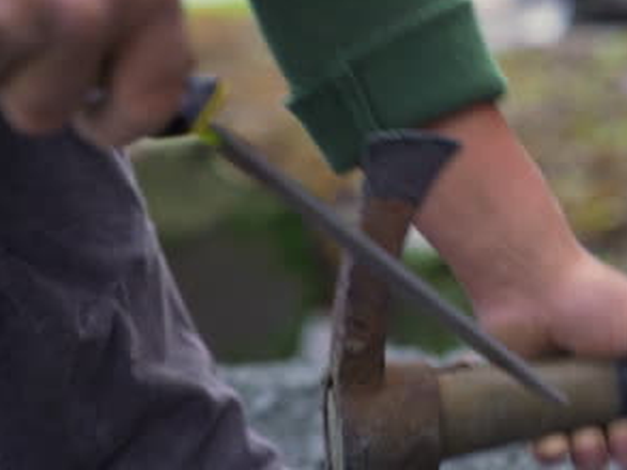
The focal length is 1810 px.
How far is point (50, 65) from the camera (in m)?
0.79
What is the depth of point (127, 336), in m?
1.05
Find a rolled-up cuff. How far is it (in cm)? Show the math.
Position in the image: (399, 80)
Opposite edges: (309, 129), (480, 37)
Size in pixels = sqrt((480 - 309)^2 + (129 - 37)^2) = 194 px
Physical size: about 11.5 cm
Depth = focal length * physical size / size in pixels = 1810 * 11.5 / 194 = 107.3 cm
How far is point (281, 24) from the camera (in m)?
1.09
